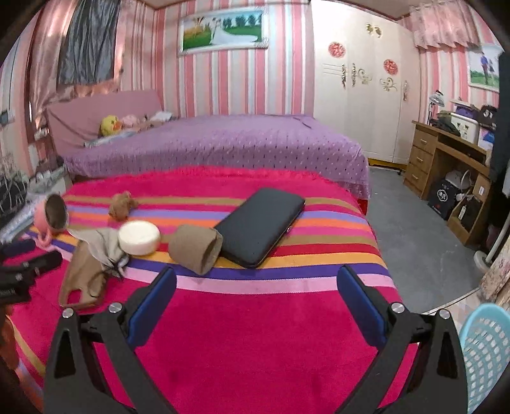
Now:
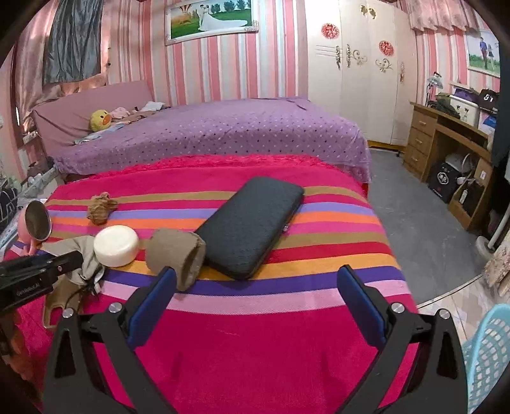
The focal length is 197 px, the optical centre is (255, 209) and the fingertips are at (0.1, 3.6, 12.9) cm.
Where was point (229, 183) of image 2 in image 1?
[240, 192]
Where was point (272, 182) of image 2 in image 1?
[278, 193]
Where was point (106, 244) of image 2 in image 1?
[131, 235]
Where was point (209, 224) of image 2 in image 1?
[224, 223]
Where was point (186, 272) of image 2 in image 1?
[205, 260]
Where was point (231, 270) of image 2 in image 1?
[242, 260]
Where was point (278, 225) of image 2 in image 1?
[282, 226]
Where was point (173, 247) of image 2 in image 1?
[194, 240]
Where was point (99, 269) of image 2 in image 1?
[123, 256]
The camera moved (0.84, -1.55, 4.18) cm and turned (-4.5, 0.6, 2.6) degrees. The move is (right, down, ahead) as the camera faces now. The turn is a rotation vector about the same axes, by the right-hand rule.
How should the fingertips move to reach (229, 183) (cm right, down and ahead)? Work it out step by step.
Same point in image 1: (240, 192)
Lens distortion: small
With the camera's turn undone = (240, 192) rotated by (4.5, -0.6, -2.6) degrees = (237, 177)
Shift in x = 237 - 229 = 8 px, too small to triangulate
Depth ≈ 28.7 cm
Right of the camera = (x - centre x) * depth / focal length = (229 - 255) * 28.7 / 197 = -3.8 cm
Down from the camera = (y - centre y) * depth / focal length = (183 - 209) * 28.7 / 197 = -3.8 cm
From the fingertips = (right, down, depth) - fingertips = (-3.8, -3.8, 28.7) - (0.1, 3.6, 12.9) = (-3.9, -7.4, 15.8) cm
Between the fingers? no
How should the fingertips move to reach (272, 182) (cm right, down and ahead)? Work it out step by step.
Same point in image 1: (278, 193)
Lens distortion: small
With the camera's turn undone = (278, 193) rotated by (4.5, -0.6, -2.6) degrees = (275, 176)
Shift in y = 176 - 182 = -6 px, too small to triangulate
Depth ≈ 26.4 cm
Right of the camera = (x - centre x) * depth / focal length = (272 - 255) * 26.4 / 197 = 2.3 cm
Down from the camera = (y - centre y) * depth / focal length = (182 - 209) * 26.4 / 197 = -3.6 cm
From the fingertips = (right, down, depth) - fingertips = (2.3, -3.6, 26.4) - (0.1, 3.6, 12.9) = (2.2, -7.2, 13.5) cm
Between the fingers? no
